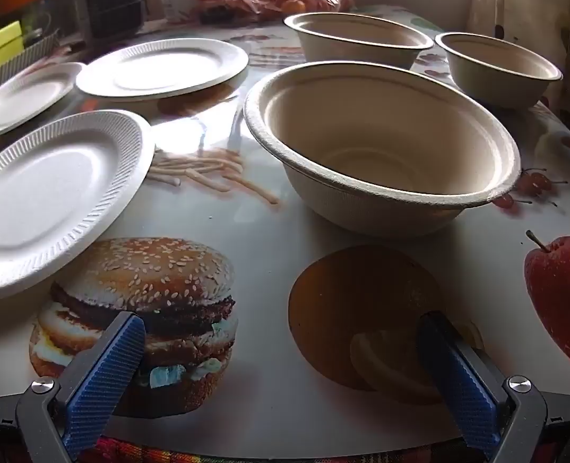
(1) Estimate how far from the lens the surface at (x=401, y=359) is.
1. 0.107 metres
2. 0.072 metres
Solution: 1.
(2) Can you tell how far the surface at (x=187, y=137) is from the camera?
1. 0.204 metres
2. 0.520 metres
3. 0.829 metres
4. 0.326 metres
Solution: 1.
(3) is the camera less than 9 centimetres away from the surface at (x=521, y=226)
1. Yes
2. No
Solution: 2.
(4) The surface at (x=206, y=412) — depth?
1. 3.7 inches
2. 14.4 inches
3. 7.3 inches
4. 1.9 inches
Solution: 1.
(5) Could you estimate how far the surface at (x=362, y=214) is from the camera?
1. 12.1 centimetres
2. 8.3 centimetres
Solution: 1.
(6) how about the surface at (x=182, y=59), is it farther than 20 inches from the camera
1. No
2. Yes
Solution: 1.
